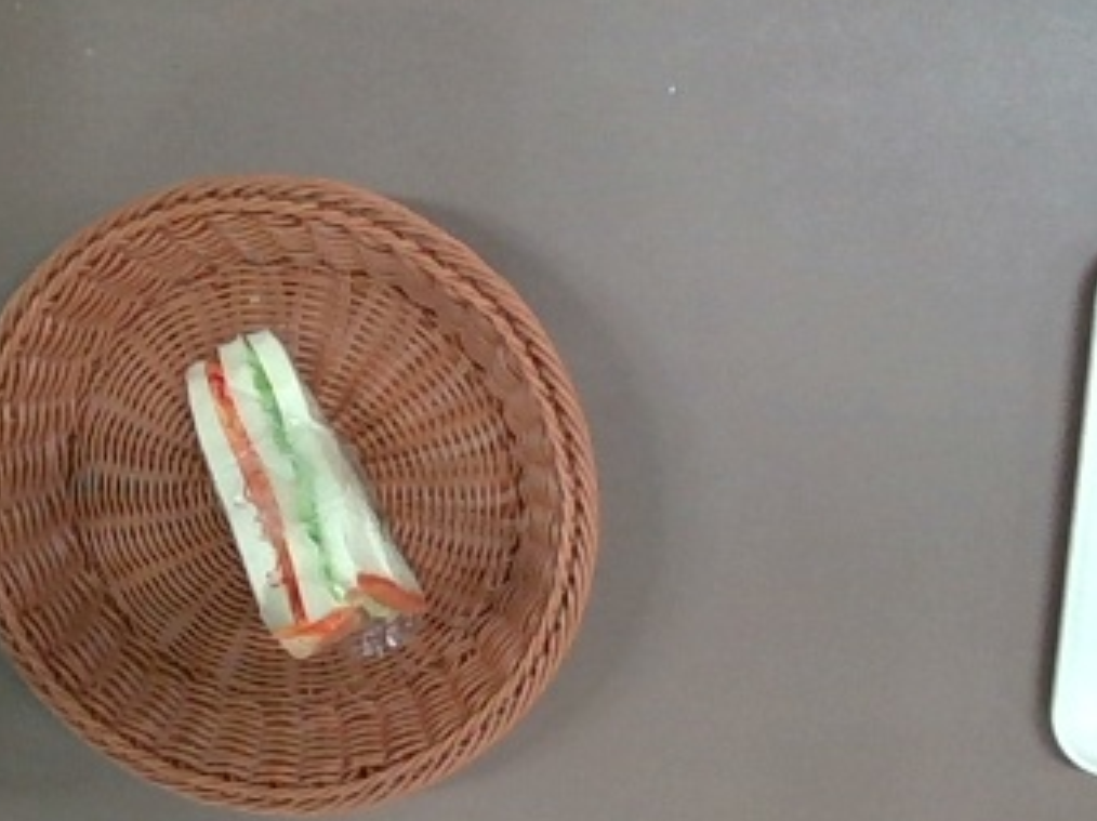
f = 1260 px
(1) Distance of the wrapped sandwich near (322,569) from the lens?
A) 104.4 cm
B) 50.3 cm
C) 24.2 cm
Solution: B
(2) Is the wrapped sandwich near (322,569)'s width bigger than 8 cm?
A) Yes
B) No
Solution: B
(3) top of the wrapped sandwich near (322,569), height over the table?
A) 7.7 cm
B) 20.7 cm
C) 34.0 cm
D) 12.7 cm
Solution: D
